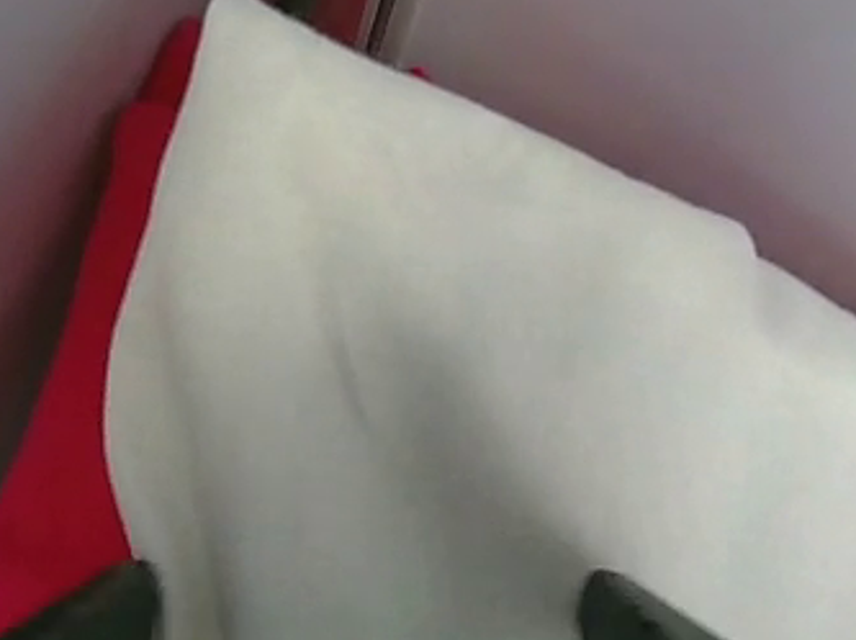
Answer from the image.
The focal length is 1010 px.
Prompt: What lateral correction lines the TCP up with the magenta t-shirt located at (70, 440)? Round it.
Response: From here, 6 centimetres left.

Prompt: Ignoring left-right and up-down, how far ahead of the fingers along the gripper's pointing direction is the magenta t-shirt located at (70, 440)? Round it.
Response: About 5 centimetres.

